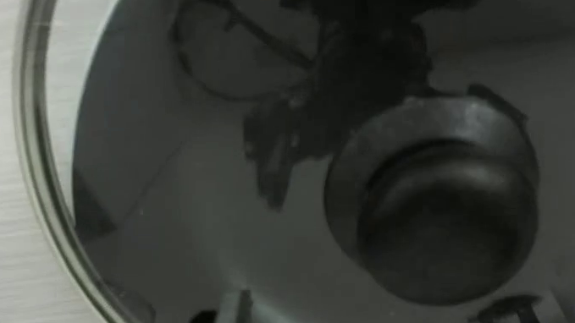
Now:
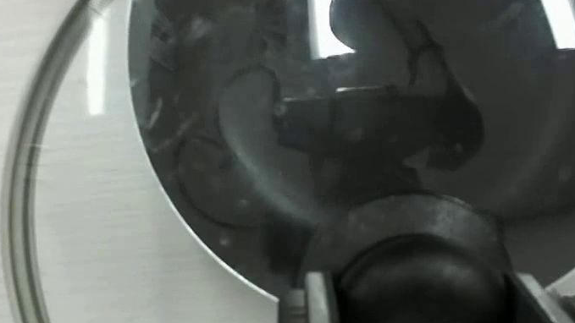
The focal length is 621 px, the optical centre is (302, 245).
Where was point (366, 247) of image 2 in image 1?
moved
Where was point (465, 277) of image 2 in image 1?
moved
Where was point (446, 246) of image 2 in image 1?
moved
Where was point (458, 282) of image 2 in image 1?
moved
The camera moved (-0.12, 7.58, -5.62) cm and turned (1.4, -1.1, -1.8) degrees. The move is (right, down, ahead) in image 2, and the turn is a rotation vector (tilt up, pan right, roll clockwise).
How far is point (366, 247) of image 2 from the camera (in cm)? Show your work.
In image 1: it moved, so can't triangulate
Estimated depth ≈ 16.3 cm
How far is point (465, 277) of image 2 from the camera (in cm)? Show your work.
In image 1: it moved, so can't triangulate
Estimated depth ≈ 15.2 cm
